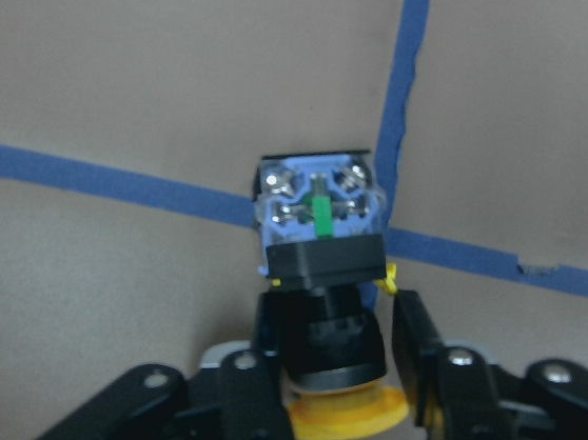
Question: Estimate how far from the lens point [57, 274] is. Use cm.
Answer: 15.6cm

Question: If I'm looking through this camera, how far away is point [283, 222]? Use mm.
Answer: 142mm

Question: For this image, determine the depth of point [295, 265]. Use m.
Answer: 0.137m

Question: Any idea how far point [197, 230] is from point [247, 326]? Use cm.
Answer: 3.6cm

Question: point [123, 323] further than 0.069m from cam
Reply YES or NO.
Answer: YES

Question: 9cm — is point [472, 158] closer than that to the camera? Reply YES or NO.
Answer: NO

